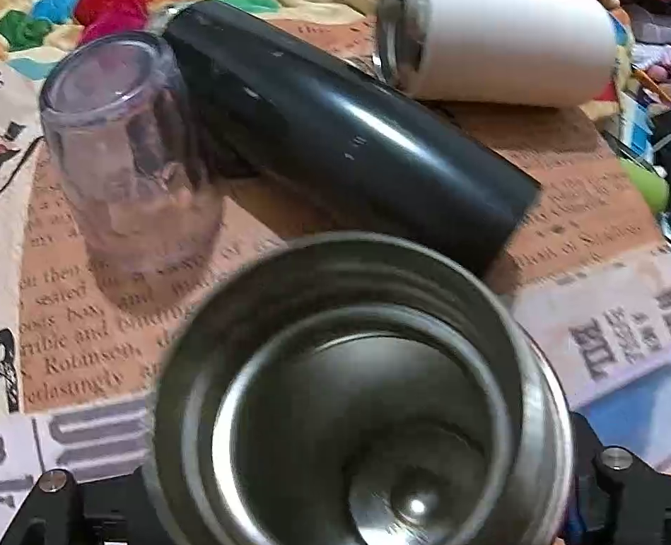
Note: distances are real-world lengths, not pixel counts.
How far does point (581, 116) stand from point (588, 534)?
0.288 meters

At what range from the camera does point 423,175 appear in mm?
146

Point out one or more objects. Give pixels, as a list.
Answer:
- red flask [359, 437]

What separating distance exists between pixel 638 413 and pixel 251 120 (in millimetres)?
226

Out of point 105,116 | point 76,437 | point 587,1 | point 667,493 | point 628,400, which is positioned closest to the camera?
point 667,493

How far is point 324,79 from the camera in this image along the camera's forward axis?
16.2cm

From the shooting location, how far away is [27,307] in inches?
6.76

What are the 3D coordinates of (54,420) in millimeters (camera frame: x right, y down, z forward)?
(-124, 63, 151)

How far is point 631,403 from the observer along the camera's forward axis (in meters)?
0.169

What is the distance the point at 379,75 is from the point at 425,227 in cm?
14.0

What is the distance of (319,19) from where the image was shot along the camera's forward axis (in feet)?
1.472

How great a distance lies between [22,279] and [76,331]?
0.156 feet

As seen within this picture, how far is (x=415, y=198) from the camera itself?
0.146 meters

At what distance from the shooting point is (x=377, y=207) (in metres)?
0.153

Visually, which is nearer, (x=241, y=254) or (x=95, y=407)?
(x=95, y=407)

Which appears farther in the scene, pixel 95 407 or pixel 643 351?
pixel 643 351

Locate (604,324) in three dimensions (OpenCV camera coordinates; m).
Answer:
(0.134, 0.027, 0.188)

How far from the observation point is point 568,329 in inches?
7.34
